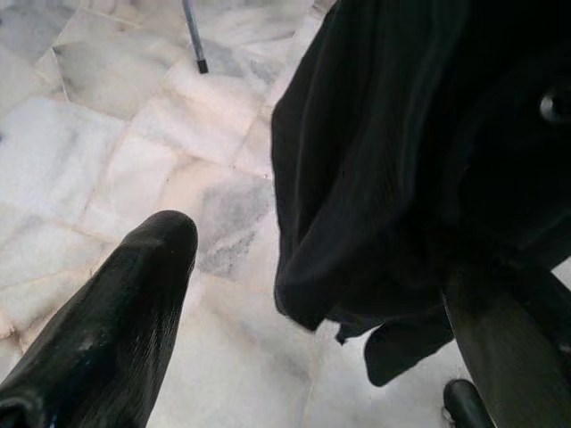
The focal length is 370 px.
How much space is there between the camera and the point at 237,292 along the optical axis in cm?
67.3

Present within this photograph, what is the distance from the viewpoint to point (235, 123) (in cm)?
83.2

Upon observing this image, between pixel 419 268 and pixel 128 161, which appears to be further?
pixel 128 161

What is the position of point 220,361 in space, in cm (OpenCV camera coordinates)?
(-12.1, 25.0, 62.0)

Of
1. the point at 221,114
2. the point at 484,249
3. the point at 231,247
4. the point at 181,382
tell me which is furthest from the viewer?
the point at 221,114

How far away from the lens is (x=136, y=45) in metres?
0.910

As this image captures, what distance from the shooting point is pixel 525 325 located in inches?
2.42

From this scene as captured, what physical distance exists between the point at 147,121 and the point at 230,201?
0.282 m

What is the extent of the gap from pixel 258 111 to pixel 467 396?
702 millimetres

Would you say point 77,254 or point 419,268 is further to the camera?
point 77,254

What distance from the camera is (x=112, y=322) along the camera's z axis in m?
0.057

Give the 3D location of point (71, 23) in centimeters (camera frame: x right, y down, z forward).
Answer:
(-56.8, -49.8, 92.9)

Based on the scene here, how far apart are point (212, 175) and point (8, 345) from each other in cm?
46.6

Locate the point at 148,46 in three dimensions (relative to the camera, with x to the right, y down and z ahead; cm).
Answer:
(-36.2, -42.8, 91.2)

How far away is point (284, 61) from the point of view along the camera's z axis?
0.920 metres

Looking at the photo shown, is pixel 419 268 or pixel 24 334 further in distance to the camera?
pixel 24 334

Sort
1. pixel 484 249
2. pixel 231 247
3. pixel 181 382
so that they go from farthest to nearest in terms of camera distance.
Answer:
pixel 231 247 > pixel 181 382 > pixel 484 249

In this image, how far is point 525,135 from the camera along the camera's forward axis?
0.087 meters

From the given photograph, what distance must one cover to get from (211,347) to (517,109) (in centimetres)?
63.1

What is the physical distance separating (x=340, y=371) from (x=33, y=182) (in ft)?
2.340

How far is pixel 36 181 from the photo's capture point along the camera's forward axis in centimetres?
74.5

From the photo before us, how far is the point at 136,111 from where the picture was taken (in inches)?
32.68

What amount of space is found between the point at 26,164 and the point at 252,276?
541 mm
